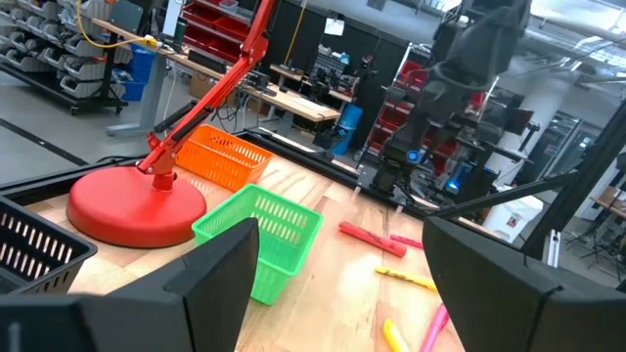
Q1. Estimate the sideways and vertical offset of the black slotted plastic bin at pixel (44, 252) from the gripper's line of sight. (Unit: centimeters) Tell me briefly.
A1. Adjust 22.6 centimeters to the left and 8.5 centimeters down.

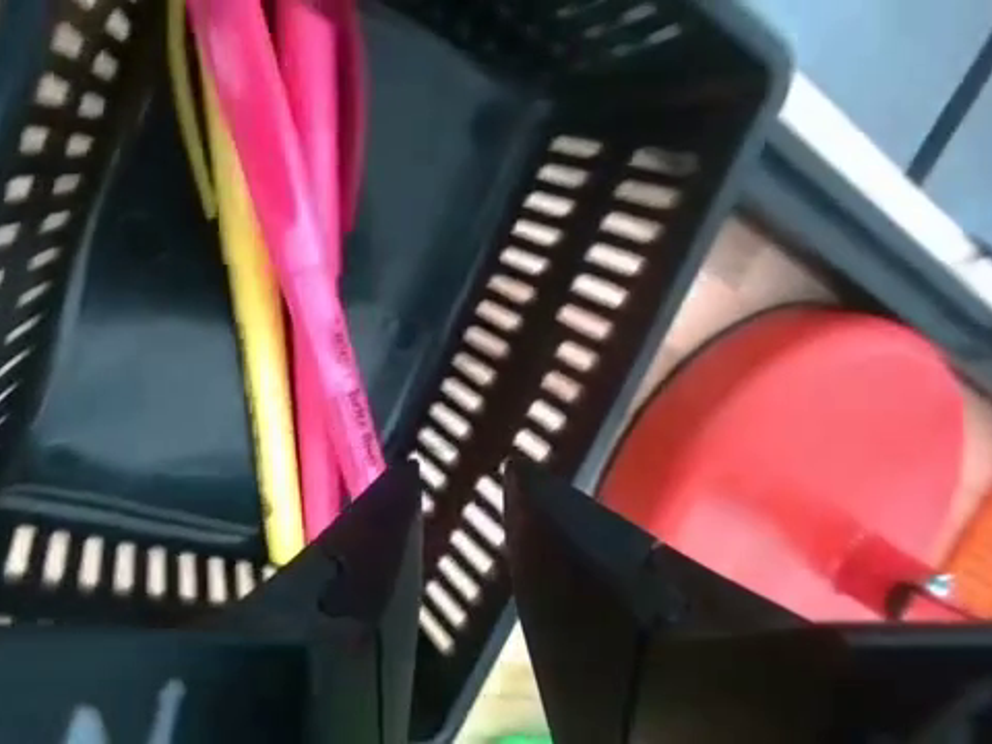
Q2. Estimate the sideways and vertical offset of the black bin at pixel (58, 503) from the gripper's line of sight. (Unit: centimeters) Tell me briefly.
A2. Adjust 8.6 centimeters to the left and 2.0 centimeters down.

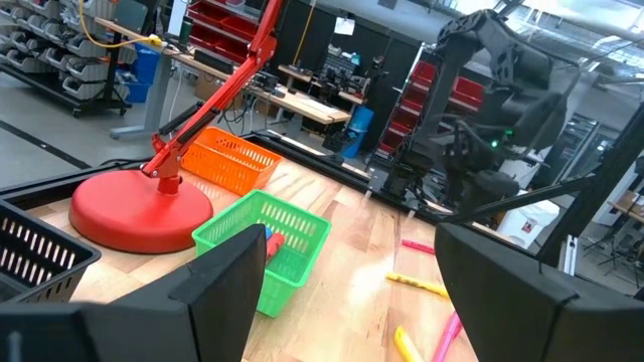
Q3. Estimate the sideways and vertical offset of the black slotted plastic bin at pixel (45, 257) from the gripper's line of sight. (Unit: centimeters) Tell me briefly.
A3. Adjust 22.6 centimeters to the left and 8.3 centimeters down.

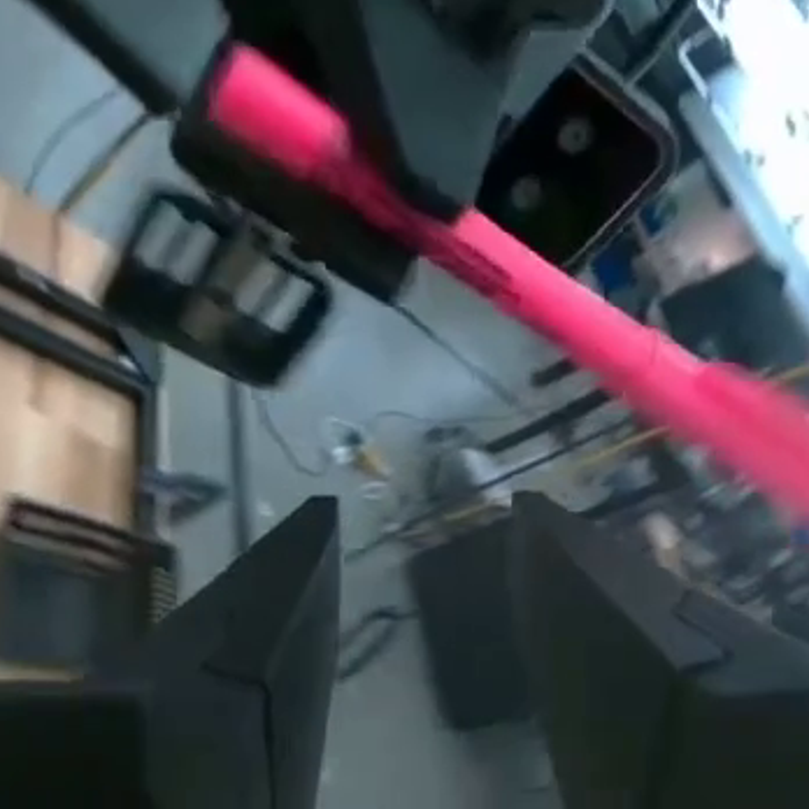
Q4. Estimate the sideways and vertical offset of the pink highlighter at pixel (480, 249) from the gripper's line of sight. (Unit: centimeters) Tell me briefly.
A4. Adjust 0.7 centimeters to the right and 3.8 centimeters up.

